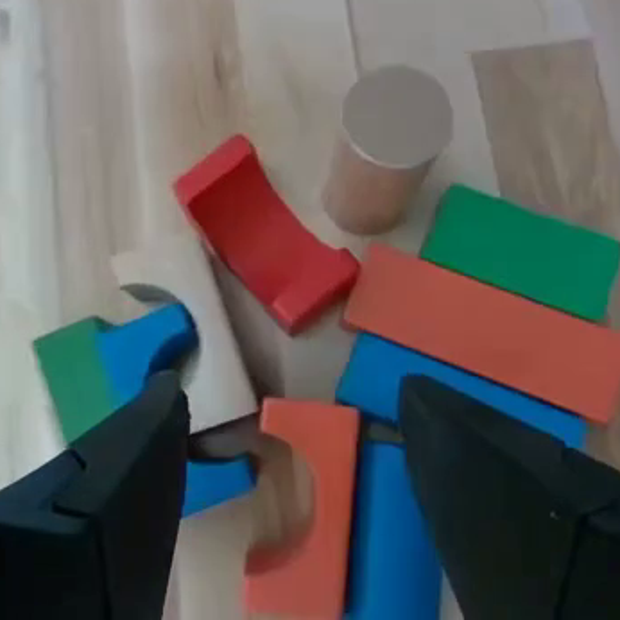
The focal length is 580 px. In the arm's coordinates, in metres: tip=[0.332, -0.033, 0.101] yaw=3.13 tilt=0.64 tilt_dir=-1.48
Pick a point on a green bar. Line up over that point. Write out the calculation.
Green bar: at (522, 253)
Where the gripper would land: (293, 430)
Error right in the picture ≈ 0.077 m
Error up in the picture ≈ 0.057 m
Picture right, in the arm's axes = (cos(yaw), sin(yaw)) = (cos(3.13), sin(3.13)) = (-1.000, 0.012)
Picture up, in the arm's axes = (-sin(yaw), cos(yaw)) = (-0.012, -1.000)
Move = error right × picture right + error up × picture up = 0.077 × (-1.000, 0.012) + 0.057 × (-0.012, -1.000) = (-0.078, -0.056) m
Goal = tip + move = (0.332, -0.033) + (-0.078, -0.056) = (0.254, -0.089) m
Length of the move = √((-0.078)² + (-0.056)²) = 0.096 m
Lined up already (within 0.02 m)? 0.096 ≥ 0.02, so no
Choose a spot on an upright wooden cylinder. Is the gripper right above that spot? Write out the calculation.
Upright wooden cylinder: at (395, 140)
Where the gripper would land: (293, 430)
Error right in the picture ≈ 0.029 m
Error up in the picture ≈ 0.072 m
Picture right, in the arm's axes = (cos(yaw), sin(yaw)) = (cos(3.13), sin(3.13)) = (-1.000, 0.012)
Picture up, in the arm's axes = (-sin(yaw), cos(yaw)) = (-0.012, -1.000)
Move = error right × picture right + error up × picture up = 0.029 × (-1.000, 0.012) + 0.072 × (-0.012, -1.000) = (-0.030, -0.072) m
Goal = tip + move = (0.332, -0.033) + (-0.030, -0.072) = (0.302, -0.105) m
Length of the move = √((-0.030)² + (-0.072)²) = 0.078 m
Lined up (within 0.02 m)? 0.078 ≥ 0.02, so no
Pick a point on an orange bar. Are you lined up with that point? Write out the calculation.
Orange bar: at (486, 334)
Where the gripper would land: (293, 430)
Error right in the picture ≈ 0.064 m
Error up in the picture ≈ 0.030 m
Picture right, in the arm's axes = (cos(yaw), sin(yaw)) = (cos(3.13), sin(3.13)) = (-1.000, 0.012)
Picture up, in the arm's axes = (-sin(yaw), cos(yaw)) = (-0.012, -1.000)
Move = error right × picture right + error up × picture up = 0.064 × (-1.000, 0.012) + 0.030 × (-0.012, -1.000) = (-0.064, -0.029) m
Goal = tip + move = (0.332, -0.033) + (-0.064, -0.029) = (0.268, -0.062) m
Length of the move = √((-0.064)² + (-0.029)²) = 0.070 m
Lined up (within 0.02 m)? 0.070 ≥ 0.02, so no
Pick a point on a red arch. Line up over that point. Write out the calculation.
Red arch: at (262, 244)
Where the gripper would land: (293, 430)
Error right in the picture ≈ -0.009 m
Error up in the picture ≈ 0.063 m
Picture right, in the arm's axes = (cos(yaw), sin(yaw)) = (cos(3.13), sin(3.13)) = (-1.000, 0.012)
Picture up, in the arm's axes = (-sin(yaw), cos(yaw)) = (-0.012, -1.000)
Move = error right × picture right + error up × picture up = -0.009 × (-1.000, 0.012) + 0.063 × (-0.012, -1.000) = (0.008, -0.063) m
Goal = tip + move = (0.332, -0.033) + (0.008, -0.063) = (0.340, -0.096) m
Length of the move = √(0.008² + (-0.063)²) = 0.064 m
Lined up already (within 0.02 m)? 0.064 ≥ 0.02, so no
